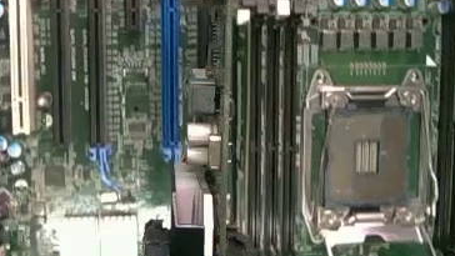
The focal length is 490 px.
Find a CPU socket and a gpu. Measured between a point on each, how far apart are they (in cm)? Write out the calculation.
CPU socket: pixel (370, 155), depth ≈ 29.0 cm
Gpu: pixel (194, 204), depth ≈ 13.7 cm
Difference in the image plane ≈ 11.2 cm
Depth difference = 29.0 - 13.7 = 15.3 cm
Straight-line distance = sqrt(difference in the image plane^2 + depth difference^2) = sqrt(11.2^2 + 15.3^2) = 19.0 cm
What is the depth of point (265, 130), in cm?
28.5
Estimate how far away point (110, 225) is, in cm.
28.2
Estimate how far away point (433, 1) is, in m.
0.28
